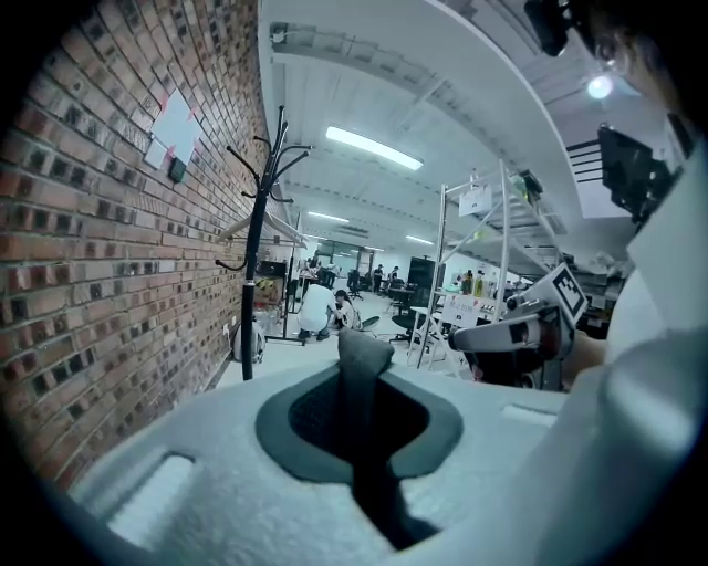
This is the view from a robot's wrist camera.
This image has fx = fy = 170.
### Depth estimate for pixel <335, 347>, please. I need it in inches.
approximately 88.8in

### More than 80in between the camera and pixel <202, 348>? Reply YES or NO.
NO

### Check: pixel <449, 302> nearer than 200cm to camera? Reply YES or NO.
YES

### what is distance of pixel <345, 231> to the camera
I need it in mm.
approximately 4182mm

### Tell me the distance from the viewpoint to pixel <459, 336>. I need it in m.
approximately 0.166m

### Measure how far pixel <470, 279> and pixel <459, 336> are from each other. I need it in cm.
approximately 133.2cm

